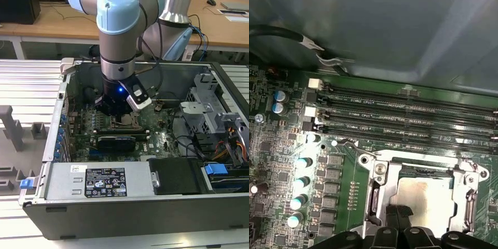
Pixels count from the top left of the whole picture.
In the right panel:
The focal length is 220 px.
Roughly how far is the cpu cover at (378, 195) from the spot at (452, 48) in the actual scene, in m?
0.110 m

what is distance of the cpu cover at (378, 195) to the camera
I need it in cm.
16.2 cm

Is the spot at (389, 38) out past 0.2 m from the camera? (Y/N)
N

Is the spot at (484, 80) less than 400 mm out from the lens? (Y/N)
Y

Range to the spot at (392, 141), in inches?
6.7 in

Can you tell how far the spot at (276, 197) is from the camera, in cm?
16.5 cm

